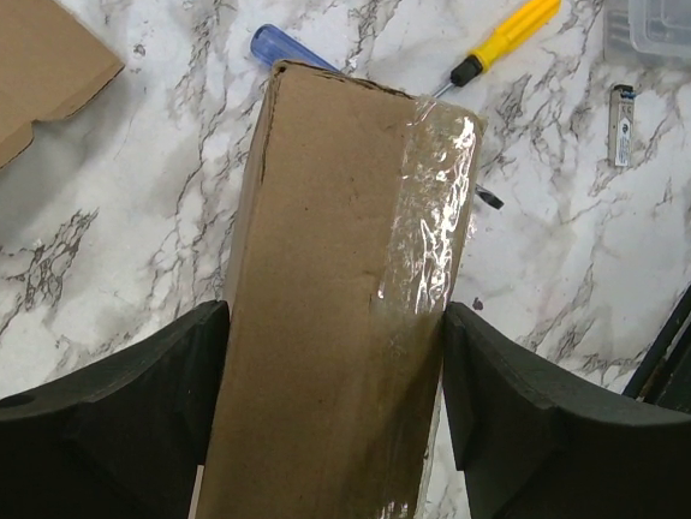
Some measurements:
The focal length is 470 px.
- Guess how far point 376,218 is from the lens.
- approx. 5.0 inches
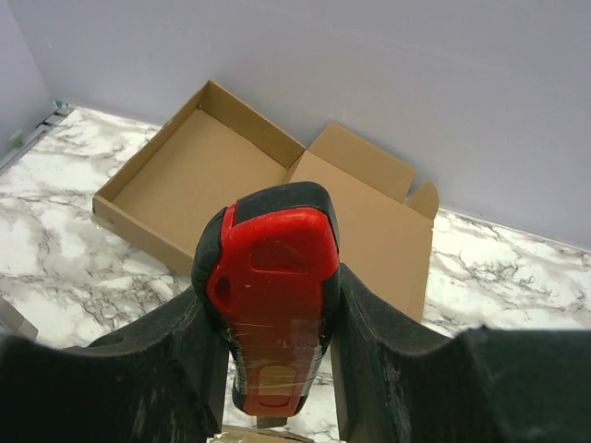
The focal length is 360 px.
- Guess how far point 30,158 is from the lens.
- approx. 21.9 inches
